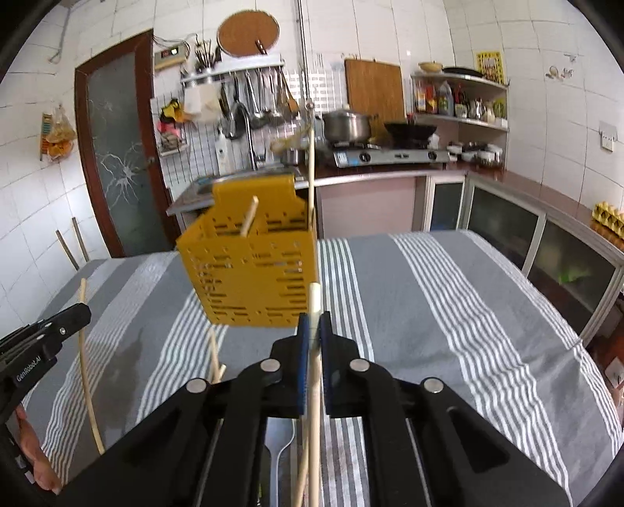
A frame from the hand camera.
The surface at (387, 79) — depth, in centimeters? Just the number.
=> 125.7
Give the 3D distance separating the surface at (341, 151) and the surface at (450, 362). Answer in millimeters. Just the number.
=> 977
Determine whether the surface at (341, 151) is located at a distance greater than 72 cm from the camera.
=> Yes.
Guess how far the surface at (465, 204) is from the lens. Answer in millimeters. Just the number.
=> 1195
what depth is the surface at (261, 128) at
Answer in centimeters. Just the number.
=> 120.9
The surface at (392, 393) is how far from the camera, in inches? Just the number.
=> 2.4
